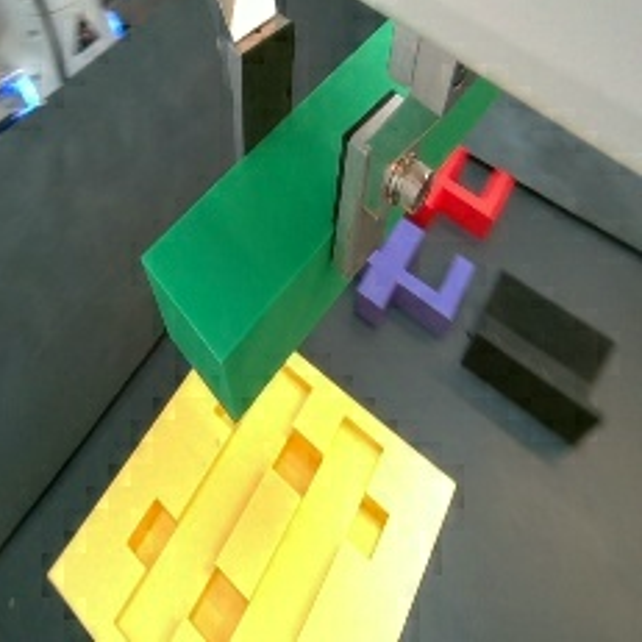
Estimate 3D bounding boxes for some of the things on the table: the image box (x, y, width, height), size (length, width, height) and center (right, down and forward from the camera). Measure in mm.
black plastic block: [461, 272, 153, 173], [117, 90, 48], [219, 15, 465] mm
purple plastic block: [356, 220, 119, 114], [104, 97, 30], [102, -34, 496] mm

